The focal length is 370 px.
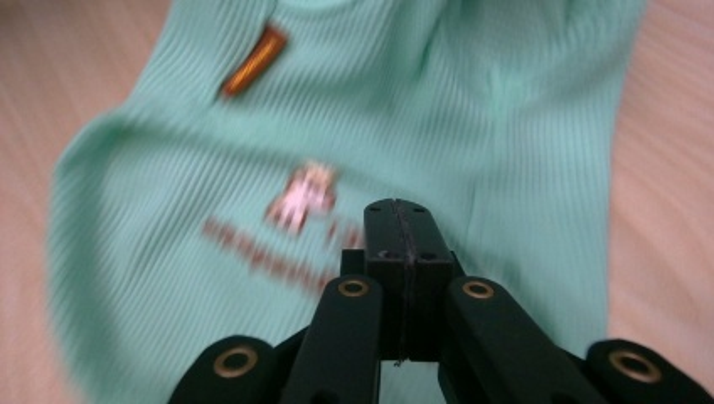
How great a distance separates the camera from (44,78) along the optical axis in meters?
0.173

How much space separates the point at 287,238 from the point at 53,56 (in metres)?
0.157

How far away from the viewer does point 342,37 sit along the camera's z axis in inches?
6.69

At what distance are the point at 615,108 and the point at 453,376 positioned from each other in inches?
5.43

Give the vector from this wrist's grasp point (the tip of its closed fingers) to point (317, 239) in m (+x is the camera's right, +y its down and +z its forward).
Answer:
(-0.023, 0.007, 0.018)

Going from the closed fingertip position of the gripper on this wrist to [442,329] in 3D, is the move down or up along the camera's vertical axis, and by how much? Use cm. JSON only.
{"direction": "down", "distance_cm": 1.8}

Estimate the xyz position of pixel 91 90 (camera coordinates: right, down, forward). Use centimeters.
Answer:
(-12.2, -5.2, 16.7)

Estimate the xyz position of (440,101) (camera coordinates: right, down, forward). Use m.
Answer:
(0.035, -0.042, 0.152)

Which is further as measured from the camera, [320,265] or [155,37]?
[155,37]

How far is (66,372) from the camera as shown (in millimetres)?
117

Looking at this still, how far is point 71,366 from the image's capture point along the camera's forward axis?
0.117 m

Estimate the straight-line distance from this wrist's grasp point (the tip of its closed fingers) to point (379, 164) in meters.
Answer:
0.036

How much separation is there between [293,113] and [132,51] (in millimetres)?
93

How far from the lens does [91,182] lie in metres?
0.146

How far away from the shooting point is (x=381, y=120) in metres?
0.150

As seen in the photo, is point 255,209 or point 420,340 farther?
point 255,209

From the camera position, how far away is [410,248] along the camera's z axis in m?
0.073

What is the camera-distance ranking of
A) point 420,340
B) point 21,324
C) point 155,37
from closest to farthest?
point 420,340, point 21,324, point 155,37

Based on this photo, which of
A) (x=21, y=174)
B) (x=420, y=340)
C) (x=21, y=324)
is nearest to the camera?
(x=420, y=340)

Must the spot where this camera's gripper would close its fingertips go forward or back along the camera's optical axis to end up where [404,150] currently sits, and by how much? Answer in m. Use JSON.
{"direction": "forward", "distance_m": 0.031}

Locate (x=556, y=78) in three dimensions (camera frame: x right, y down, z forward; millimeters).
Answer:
(85, -52, 154)

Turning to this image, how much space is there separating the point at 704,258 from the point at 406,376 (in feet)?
0.358

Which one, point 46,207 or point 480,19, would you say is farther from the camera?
point 480,19

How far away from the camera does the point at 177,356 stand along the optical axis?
0.117 metres

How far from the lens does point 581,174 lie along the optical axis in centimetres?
13.5

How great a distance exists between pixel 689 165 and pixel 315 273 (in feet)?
0.468

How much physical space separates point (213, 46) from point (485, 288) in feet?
0.554
